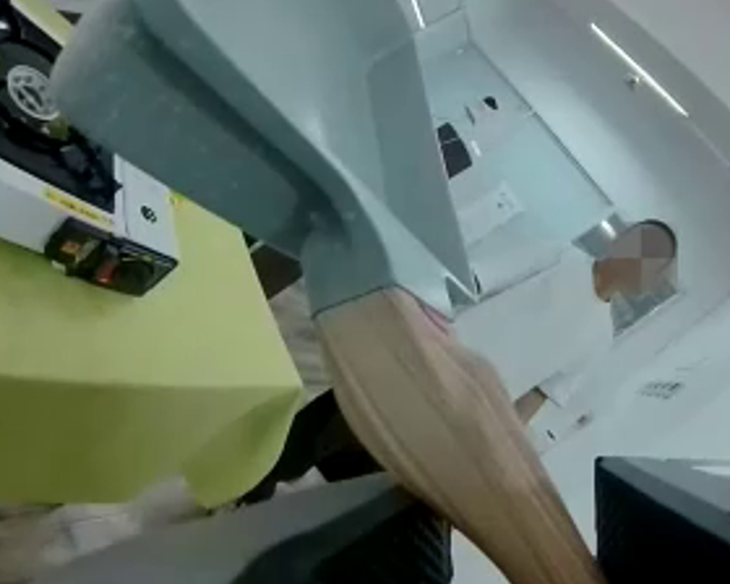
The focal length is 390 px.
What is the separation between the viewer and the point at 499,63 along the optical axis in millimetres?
3523

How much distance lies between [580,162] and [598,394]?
2.150 m

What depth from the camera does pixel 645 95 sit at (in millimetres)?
2544

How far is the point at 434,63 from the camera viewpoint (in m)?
3.918

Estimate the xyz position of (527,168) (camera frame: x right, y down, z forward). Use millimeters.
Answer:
(1423, -1148, 3259)

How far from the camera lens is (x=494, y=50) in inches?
140.92

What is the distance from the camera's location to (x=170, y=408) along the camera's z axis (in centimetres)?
47.9

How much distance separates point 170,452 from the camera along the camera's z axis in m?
0.546

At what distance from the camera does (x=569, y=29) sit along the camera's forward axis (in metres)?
2.946

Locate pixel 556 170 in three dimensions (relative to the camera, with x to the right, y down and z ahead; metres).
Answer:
(1.663, -1.118, 3.145)

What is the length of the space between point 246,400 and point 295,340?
5.790 feet

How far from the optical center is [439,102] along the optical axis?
3.770 metres

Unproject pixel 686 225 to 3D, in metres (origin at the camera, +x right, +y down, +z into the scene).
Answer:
(2.631, -0.571, 2.509)

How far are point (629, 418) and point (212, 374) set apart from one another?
1.576 m

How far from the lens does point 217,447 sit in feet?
2.052

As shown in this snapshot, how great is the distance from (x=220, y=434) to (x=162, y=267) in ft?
0.919

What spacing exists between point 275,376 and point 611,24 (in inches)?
74.52

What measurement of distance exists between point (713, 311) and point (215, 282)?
3.224m
